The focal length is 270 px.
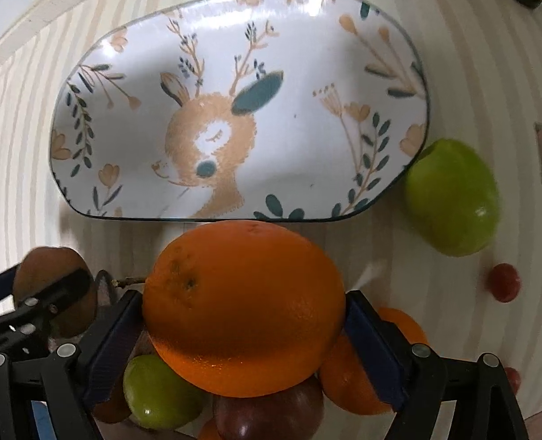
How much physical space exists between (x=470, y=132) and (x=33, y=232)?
0.401 metres

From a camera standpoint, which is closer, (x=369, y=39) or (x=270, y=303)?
(x=270, y=303)

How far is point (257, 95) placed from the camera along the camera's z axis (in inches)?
6.32

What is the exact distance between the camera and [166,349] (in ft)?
0.294

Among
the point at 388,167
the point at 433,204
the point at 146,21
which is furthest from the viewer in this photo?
the point at 146,21

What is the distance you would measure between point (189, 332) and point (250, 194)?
0.288 ft

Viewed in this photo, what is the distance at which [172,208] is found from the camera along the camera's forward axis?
154mm

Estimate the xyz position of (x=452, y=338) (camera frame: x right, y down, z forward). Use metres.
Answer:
(0.128, 0.081, 0.147)

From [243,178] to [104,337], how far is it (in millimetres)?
114

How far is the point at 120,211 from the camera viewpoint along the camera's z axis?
159 millimetres

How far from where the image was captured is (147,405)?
135mm

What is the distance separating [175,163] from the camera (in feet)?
0.558

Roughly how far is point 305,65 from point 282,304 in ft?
0.471

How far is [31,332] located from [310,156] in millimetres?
170

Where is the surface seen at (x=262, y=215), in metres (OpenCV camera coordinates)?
(-0.005, -0.003, 0.142)

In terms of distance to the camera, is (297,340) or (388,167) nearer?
(297,340)

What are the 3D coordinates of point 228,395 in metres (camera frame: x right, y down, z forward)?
(-0.015, 0.070, 0.093)

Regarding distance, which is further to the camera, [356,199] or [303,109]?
[303,109]

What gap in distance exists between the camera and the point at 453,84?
5.68 inches

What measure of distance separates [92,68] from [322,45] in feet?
0.609

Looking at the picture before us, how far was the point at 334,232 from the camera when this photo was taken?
0.531 ft

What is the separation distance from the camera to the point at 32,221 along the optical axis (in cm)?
21.2

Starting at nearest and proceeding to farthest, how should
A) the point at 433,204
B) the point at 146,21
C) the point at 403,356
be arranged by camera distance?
the point at 403,356 → the point at 433,204 → the point at 146,21
